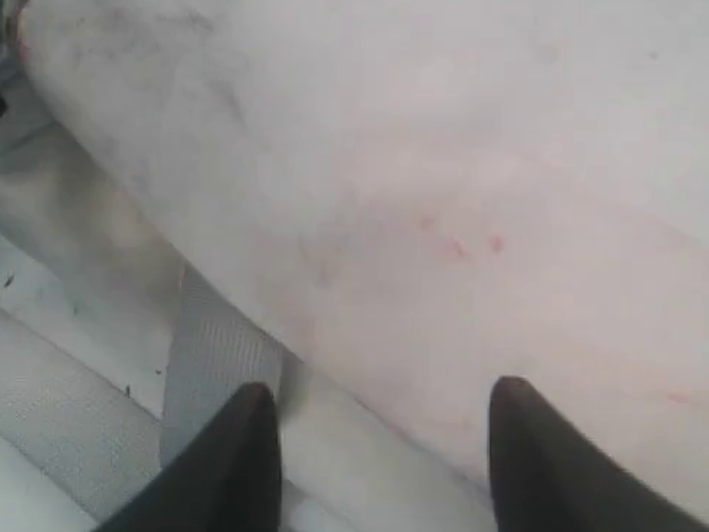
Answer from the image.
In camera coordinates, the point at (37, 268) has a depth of 0.297 meters.
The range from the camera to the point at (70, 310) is 0.288 meters.
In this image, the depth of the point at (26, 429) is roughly 0.274 meters.
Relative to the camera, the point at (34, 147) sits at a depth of 0.263 meters.
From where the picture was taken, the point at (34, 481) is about 0.271 meters away.
